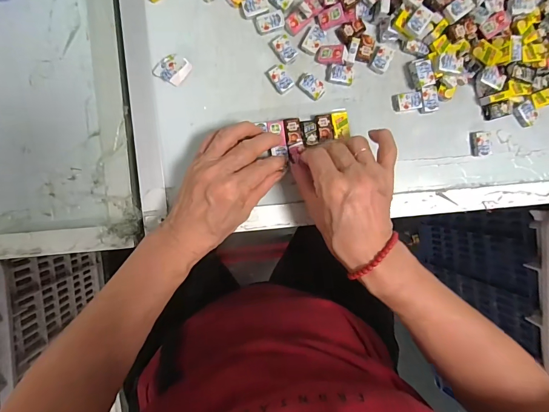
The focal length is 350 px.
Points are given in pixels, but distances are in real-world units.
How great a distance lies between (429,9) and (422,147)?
133mm

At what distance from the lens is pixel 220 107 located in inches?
13.85

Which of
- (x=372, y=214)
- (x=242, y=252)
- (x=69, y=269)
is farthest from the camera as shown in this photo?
(x=242, y=252)

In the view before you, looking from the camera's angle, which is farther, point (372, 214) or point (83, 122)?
point (83, 122)

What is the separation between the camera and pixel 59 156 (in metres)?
0.341

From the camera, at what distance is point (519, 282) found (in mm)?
719

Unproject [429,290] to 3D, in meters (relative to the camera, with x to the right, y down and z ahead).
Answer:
(0.133, 0.072, 0.296)

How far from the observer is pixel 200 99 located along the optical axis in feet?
1.143

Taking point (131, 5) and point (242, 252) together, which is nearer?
point (131, 5)

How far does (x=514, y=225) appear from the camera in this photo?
0.703 meters

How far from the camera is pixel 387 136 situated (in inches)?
12.06

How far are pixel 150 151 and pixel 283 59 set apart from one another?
16.4 cm

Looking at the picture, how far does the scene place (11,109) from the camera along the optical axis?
34.0 centimetres

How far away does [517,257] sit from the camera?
71.3 cm

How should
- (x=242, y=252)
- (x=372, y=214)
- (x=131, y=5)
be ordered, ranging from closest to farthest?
(x=372, y=214) → (x=131, y=5) → (x=242, y=252)

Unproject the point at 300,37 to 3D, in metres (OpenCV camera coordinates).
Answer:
(0.027, -0.173, 0.356)

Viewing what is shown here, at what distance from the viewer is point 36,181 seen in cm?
34.5

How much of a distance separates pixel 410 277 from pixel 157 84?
0.300 meters

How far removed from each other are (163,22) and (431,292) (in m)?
0.358

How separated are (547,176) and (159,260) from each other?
419 mm

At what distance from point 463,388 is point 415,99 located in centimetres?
27.2

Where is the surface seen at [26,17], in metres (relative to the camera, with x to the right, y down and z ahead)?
(-0.243, -0.185, 0.338)

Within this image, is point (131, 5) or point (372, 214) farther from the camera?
point (131, 5)
